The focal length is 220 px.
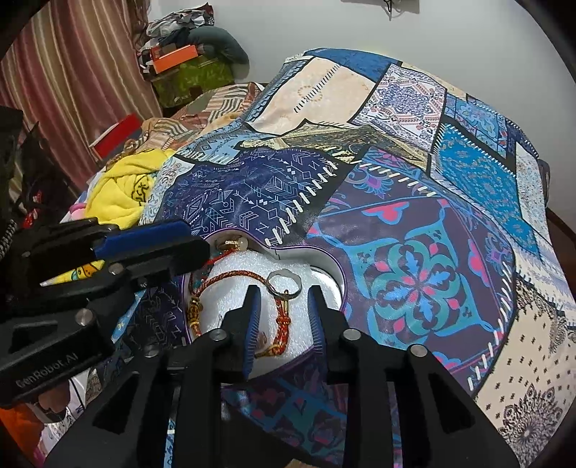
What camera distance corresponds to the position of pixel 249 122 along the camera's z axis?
0.373m

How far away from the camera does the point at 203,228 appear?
17.9 cm

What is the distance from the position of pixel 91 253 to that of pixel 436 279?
0.225m

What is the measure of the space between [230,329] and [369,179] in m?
0.167

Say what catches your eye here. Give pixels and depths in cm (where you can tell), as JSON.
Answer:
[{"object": "orange box", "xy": [172, 58]}, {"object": "red-and-gold braided bracelet", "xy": [230, 277]}, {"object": "silver ring", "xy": [284, 284]}, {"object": "blue patchwork cloth", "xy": [413, 201], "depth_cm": 16.3}]

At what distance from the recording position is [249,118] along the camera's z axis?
1.290 feet

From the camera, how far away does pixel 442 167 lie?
0.241 m

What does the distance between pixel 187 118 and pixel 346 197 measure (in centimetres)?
92.2

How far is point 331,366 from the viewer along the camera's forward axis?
0.220ft

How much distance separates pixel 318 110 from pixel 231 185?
304 millimetres

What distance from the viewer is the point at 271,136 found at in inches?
13.37

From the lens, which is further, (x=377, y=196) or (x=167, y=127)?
(x=167, y=127)

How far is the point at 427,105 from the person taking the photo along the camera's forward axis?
359 millimetres

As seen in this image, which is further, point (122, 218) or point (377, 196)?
point (122, 218)

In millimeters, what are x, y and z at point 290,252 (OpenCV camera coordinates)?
(6, 9, 141)

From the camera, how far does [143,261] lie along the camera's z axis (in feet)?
0.278

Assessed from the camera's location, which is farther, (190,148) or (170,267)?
(190,148)

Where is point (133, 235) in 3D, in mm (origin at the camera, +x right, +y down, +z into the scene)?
(-79, -1, 101)
